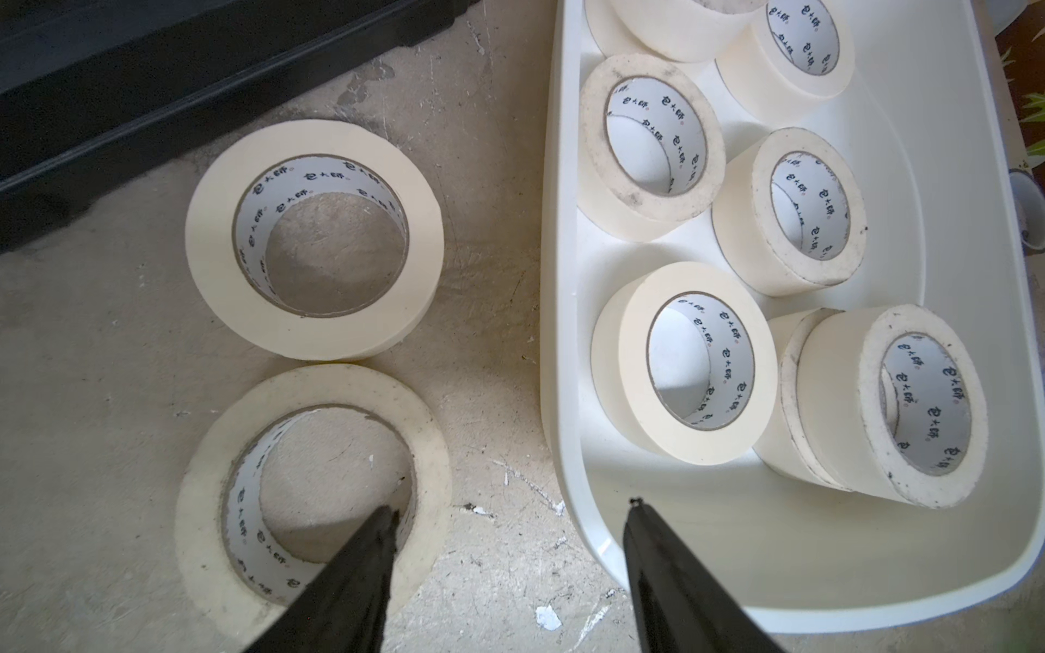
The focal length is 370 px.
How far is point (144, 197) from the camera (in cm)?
19.5
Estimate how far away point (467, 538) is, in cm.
21.2
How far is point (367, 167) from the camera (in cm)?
19.3
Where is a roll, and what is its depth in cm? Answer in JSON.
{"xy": [683, 359], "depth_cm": 26.6}
